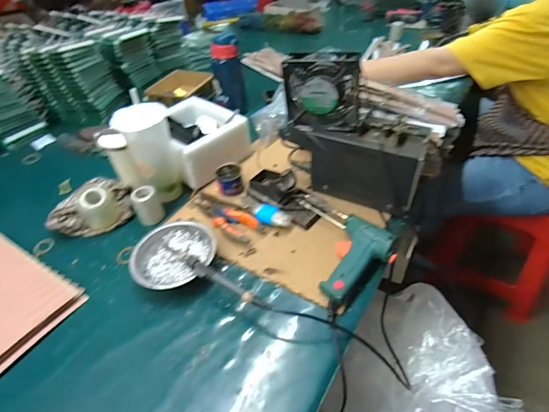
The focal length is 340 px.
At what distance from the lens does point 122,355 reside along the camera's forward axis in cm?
46.6

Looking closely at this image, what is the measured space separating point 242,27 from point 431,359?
1.613 meters

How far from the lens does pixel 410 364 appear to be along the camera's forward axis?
631 mm

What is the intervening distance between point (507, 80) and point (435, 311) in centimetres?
58.0

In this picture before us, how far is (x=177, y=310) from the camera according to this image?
513mm

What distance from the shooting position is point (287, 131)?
1.959ft

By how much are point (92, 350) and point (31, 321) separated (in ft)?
0.344

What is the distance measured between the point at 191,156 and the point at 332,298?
37.3 cm

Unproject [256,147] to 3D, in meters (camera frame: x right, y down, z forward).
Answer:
(-0.041, -0.137, 0.783)

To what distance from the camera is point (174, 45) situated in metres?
1.055

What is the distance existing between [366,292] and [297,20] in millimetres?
1325

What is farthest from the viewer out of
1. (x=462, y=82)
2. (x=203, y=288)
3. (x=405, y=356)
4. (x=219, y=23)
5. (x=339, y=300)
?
(x=219, y=23)

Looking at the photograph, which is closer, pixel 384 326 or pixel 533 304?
pixel 384 326

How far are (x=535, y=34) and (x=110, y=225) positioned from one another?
1.010 m

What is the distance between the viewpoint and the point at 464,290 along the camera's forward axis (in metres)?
1.223

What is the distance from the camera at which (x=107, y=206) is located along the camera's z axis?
648 mm

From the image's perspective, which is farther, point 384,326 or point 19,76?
point 19,76

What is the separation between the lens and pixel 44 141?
0.897 meters

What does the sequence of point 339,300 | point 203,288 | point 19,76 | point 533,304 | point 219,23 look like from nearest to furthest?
point 339,300, point 203,288, point 19,76, point 533,304, point 219,23

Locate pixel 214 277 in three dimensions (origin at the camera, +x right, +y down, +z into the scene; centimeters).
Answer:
(-8.3, 9.9, 48.6)

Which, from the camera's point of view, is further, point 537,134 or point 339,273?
point 537,134

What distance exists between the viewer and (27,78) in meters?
0.854

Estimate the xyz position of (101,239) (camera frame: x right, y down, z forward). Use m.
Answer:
(-0.314, 0.059, 0.631)
